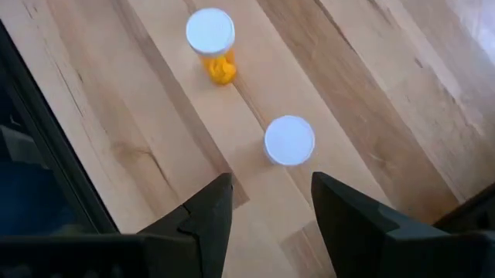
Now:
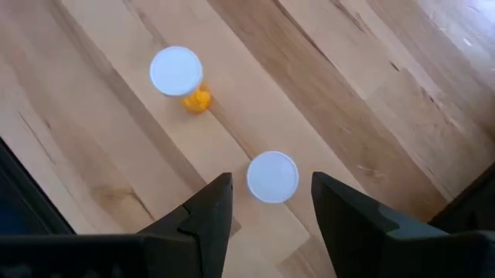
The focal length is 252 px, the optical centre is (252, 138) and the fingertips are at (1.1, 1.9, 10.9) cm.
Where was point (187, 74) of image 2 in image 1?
[220, 34]
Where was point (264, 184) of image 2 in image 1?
[282, 145]
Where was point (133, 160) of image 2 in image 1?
[155, 121]
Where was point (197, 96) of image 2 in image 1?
[223, 66]
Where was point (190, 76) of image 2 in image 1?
[222, 37]
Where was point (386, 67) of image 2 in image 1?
[410, 63]
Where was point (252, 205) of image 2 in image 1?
[261, 177]
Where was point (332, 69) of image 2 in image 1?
[356, 59]
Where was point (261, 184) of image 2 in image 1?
[279, 145]
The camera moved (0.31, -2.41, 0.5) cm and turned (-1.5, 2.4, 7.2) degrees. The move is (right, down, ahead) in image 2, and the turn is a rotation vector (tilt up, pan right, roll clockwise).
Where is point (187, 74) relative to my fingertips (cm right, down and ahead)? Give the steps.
Same point in image 1: (220, 34)
Lens distortion: small
Corrected for the turn = (220, 34) rotated by (1.5, -2.4, -7.2) degrees = (195, 31)
Disparity in y = 31 − 74 = -43 px
Pixels from centre = 31 − 138 = -107 px
Depth = (focal length × move down − pixels from centre × move ahead) ÷ disparity = (252 × (-2.41) − (-107) × 0.5) ÷ (-43) = (-607.32 − (-53.5)) ÷ (-43) = -553.82 ÷ (-43) = 12.9 cm
Right of the camera = (x − centre x) × depth ÷ focal length = (187 − 252) × 12.9 ÷ 252 = -3.3 cm
Down from the camera = (y − centre y) × depth ÷ focal length = (74 − 138) × 12.9 ÷ 252 = -3.3 cm
From the fingertips = (right, down, depth) − fingertips = (-3.3, -3.3, 12.9) − (1.1, 1.9, 10.9) = (-4.4, -5.2, 2.0) cm
Between the fingers? no
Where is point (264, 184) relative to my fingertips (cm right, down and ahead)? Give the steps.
Same point in image 1: (282, 145)
Lens distortion: small
Corrected for the turn = (282, 145) rotated by (1.5, -2.4, -7.2) degrees = (272, 135)
Disparity in y = 135 − 184 = -49 px
Pixels from centre = 135 − 138 = -3 px
Depth = (focal length × move down − pixels from centre × move ahead) ÷ disparity = (252 × (-2.41) − (-3) × 0.5) ÷ (-49) = (-607.32 − (-1.5)) ÷ (-49) = -605.82 ÷ (-49) = 12.4 cm
Right of the camera = (x − centre x) × depth ÷ focal length = (264 − 252) × 12.4 ÷ 252 = 0.6 cm
Down from the camera = (y − centre y) × depth ÷ focal length = (184 − 138) × 12.4 ÷ 252 = 2.3 cm
From the fingertips = (right, down, depth) − fingertips = (0.6, 2.3, 12.4) − (1.1, 1.9, 10.9) = (-0.5, 0.4, 1.5) cm
Between the fingers? maybe
